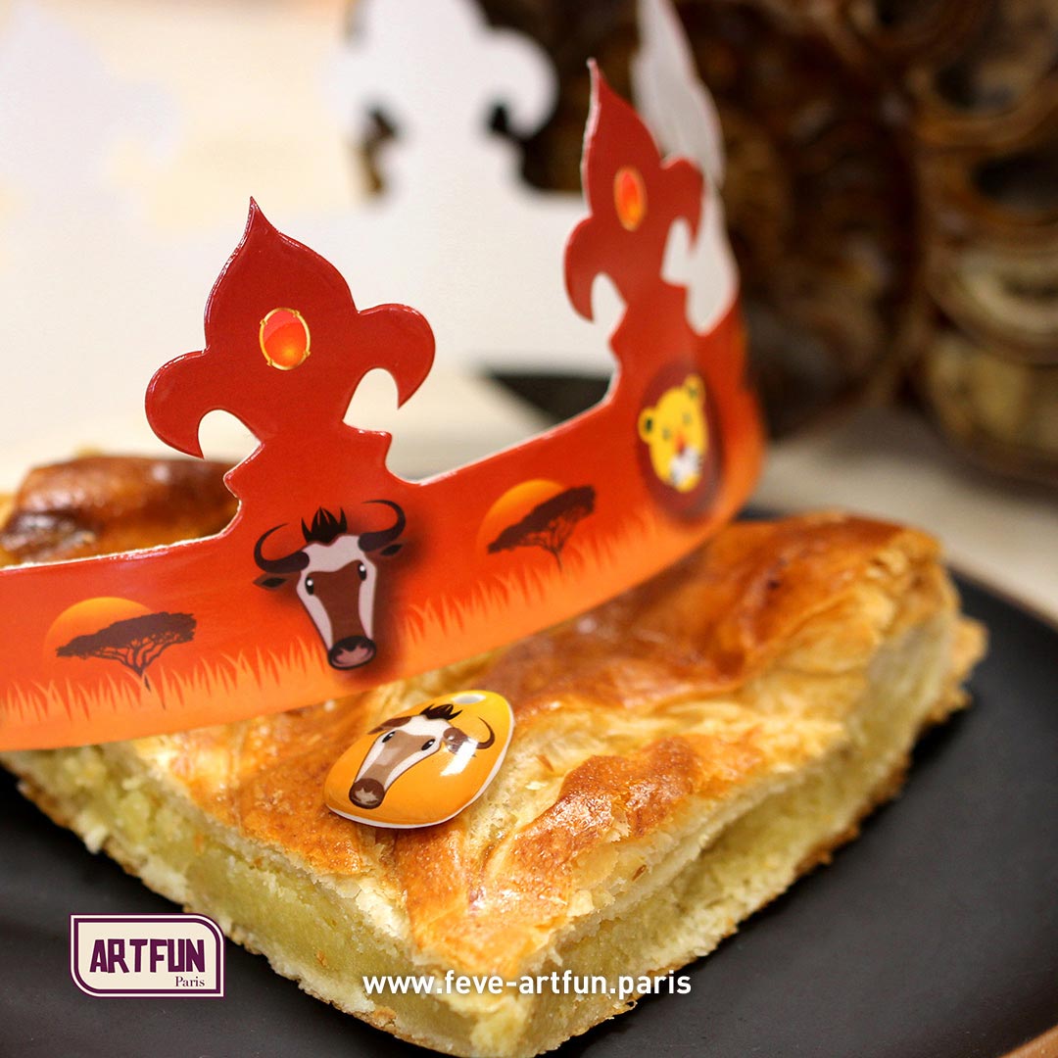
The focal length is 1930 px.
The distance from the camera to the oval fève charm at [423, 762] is 0.25 meters.
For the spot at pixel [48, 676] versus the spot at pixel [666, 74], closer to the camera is the spot at pixel [48, 676].
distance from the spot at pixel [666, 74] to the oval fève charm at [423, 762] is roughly 0.13 meters
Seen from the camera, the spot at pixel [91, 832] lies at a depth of 0.29 meters.
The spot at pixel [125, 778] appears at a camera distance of 0.29 meters.
